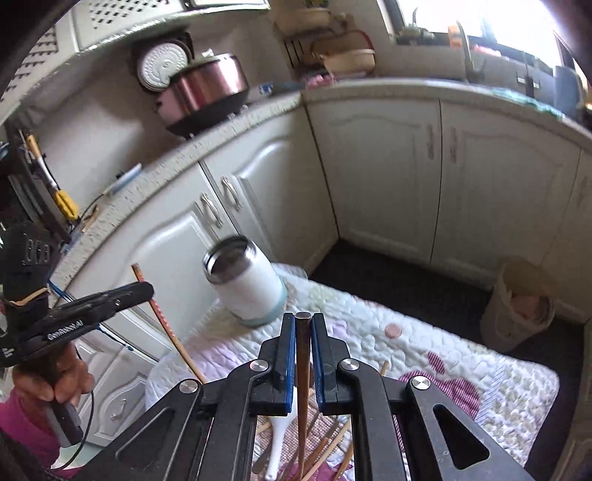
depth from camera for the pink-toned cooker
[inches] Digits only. 17.9
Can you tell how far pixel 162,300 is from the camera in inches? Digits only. 19.9
